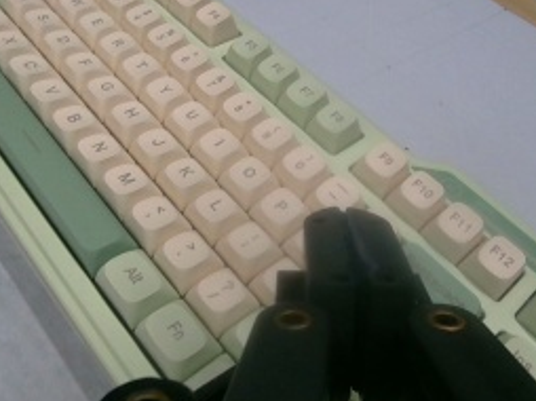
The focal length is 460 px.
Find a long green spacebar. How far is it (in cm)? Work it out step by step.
Pixel: (93, 233)
Opposite edges: (17, 173), (57, 143)
Apparent span = √((57 - 17)² + (173 - 143)²) = 50 px
True span ≈ 1.8 cm
Distance = focal length · true span / apparent span = 460 · 1.8 / 50 = 16.6 cm
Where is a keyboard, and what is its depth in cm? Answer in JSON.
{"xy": [155, 144], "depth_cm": 17.6}
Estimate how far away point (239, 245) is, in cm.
15.6
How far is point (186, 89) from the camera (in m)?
0.20
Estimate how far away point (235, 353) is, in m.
0.14
